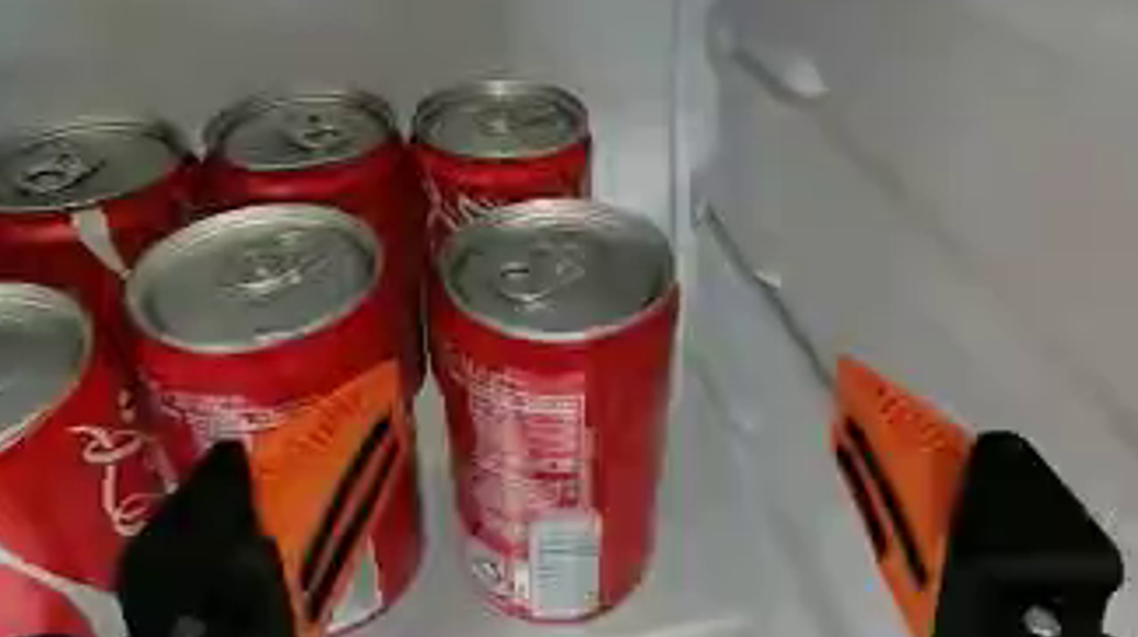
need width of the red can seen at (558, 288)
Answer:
51 millimeters
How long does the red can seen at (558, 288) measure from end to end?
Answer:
110 millimeters
